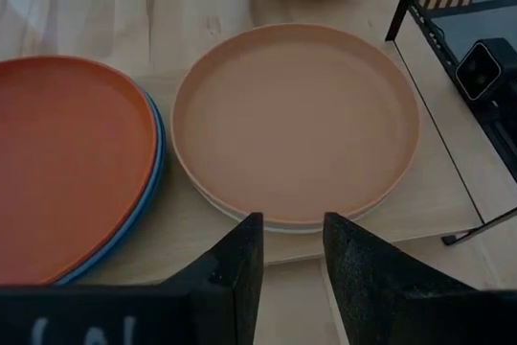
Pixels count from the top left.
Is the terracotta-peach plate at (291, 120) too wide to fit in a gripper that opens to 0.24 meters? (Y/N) N
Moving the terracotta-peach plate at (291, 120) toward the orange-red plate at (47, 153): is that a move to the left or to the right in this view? left
